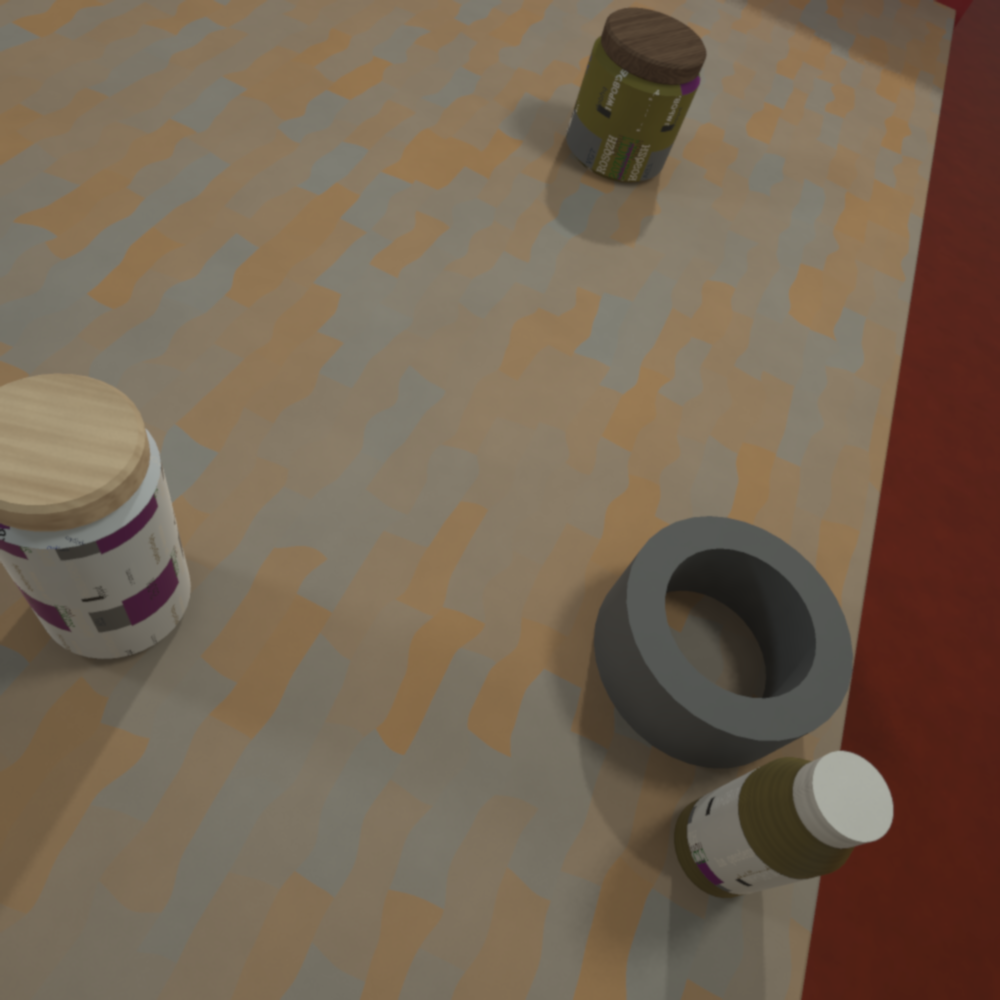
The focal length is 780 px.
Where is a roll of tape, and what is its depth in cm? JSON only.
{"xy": [774, 616], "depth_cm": 40.1}
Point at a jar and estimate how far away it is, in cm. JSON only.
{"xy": [88, 516], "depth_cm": 25.2}
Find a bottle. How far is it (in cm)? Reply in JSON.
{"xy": [782, 824], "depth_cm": 28.0}
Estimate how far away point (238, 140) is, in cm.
54.8
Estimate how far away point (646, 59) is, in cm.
54.1
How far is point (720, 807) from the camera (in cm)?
31.6
